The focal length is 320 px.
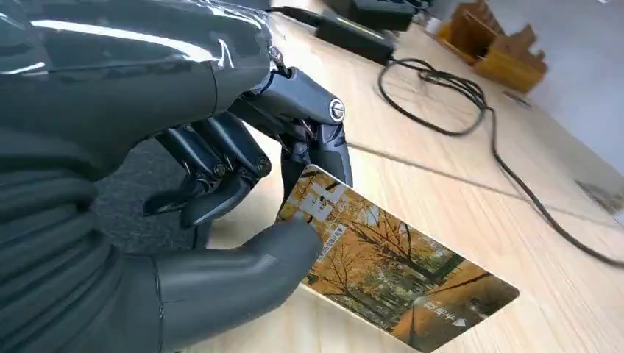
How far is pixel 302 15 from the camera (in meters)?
0.409

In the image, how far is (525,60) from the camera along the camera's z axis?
646 millimetres

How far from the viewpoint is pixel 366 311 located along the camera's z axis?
0.481ft

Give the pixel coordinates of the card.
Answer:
(390,268)

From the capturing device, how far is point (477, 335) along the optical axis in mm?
155
